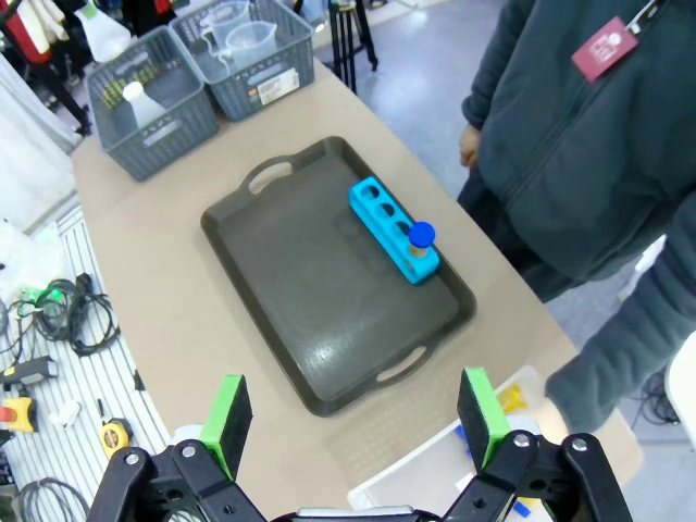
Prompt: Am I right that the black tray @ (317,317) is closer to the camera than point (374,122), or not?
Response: Yes.

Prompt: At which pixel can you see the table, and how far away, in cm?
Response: (164,218), 67 cm

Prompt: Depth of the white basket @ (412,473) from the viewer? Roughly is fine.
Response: 50 cm.

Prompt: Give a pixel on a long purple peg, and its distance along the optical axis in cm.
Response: Not in frame.

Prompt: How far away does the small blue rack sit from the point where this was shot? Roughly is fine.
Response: 57 cm.

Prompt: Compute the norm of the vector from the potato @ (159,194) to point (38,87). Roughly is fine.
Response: Not visible.

